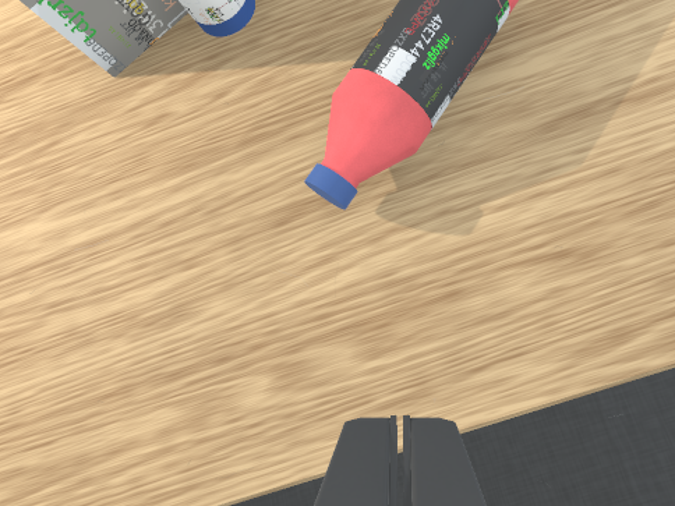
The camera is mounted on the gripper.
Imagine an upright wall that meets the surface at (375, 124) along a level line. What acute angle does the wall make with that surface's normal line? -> 38°.
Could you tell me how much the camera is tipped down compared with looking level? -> 68°.
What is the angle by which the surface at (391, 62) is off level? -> 2°.
